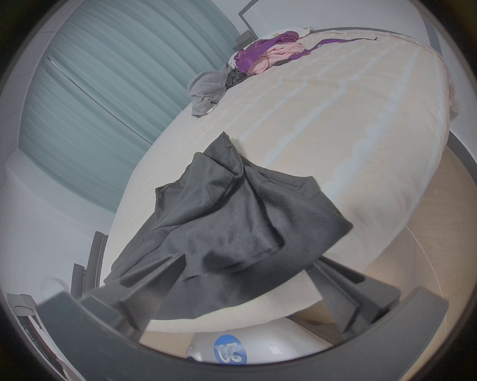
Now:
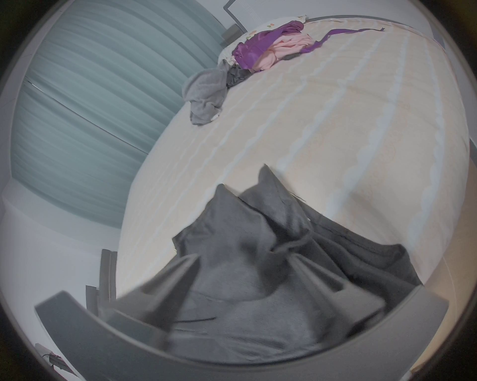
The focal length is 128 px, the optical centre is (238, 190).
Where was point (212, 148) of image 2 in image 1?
[201, 133]
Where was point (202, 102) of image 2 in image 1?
[201, 97]
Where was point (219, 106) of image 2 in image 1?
[216, 102]
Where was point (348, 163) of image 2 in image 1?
[286, 131]
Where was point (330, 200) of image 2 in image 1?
[266, 156]
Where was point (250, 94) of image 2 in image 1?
[240, 92]
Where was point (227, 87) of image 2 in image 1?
[226, 87]
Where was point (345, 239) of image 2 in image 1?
[269, 178]
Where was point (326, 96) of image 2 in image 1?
[290, 90]
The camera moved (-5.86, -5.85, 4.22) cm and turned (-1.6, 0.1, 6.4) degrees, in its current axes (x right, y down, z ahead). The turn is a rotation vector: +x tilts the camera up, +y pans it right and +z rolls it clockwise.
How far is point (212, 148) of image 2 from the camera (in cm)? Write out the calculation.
Match in image 1: (201, 133)
Lens distortion: too large to triangulate
Depth by eye ≈ 27.2 cm
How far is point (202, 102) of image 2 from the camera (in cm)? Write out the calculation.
Match in image 1: (201, 97)
Lens distortion: too large to triangulate
Depth by eye ≈ 31.1 cm
